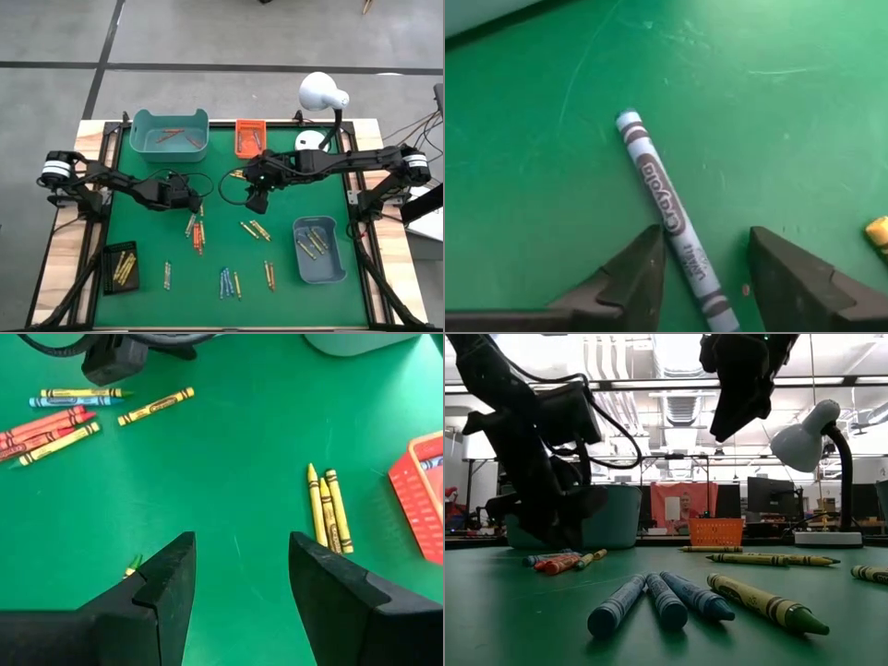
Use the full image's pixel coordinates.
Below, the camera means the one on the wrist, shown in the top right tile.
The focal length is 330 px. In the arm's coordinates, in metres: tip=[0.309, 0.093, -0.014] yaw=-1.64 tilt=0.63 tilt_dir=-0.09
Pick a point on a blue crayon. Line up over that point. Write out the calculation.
Blue crayon: pixel (669, 205)
Where the gripper would land: (708, 240)
Gap right in the image ~ -0.013 m
Gap up in the image ~ 0.009 m
Image right, in the arm's axes = (cos(yaw), sin(yaw)) = (cos(-1.64), sin(-1.64)) = (-0.069, -0.998)
Image up, in the arm's axes = (-sin(yaw), cos(yaw)) = (0.998, -0.069)
Move = gap right * image right + gap up * image up = -0.013 * (-0.069, -0.998) + 0.009 * (0.998, -0.069) = (0.010, 0.012) m
New position = tip + move = (0.309, 0.093) + (0.010, 0.012) = (0.319, 0.105) m
Length of the move = sqrt(0.010**2 + 0.012**2) = 0.016 m
Lined up to begin with (within 0.02 m)? 0.016 < 0.02, so yes
